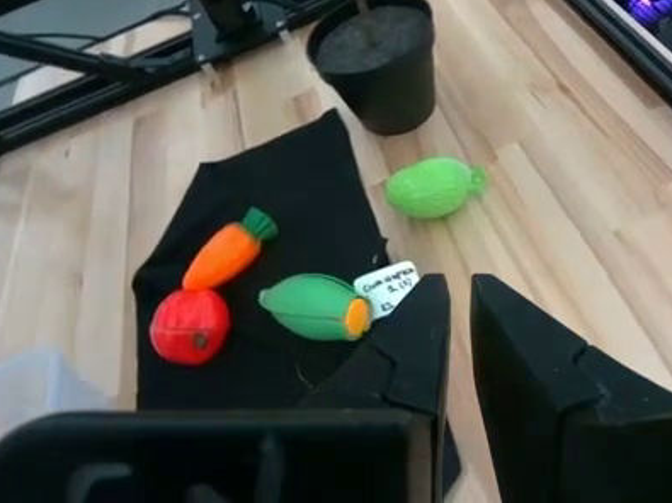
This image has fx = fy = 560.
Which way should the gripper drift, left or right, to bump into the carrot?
Left
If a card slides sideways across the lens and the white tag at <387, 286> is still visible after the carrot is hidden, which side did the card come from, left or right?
Left
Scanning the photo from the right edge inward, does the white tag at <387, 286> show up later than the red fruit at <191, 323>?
No
